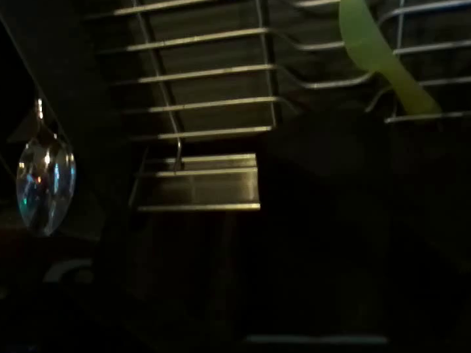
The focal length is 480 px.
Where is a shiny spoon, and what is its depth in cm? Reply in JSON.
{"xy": [45, 181], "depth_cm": 30.5}
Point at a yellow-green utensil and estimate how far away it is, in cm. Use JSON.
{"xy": [367, 49], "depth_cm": 29.3}
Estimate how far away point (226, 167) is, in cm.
41.1
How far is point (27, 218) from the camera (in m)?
0.303
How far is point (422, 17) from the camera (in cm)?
31.8
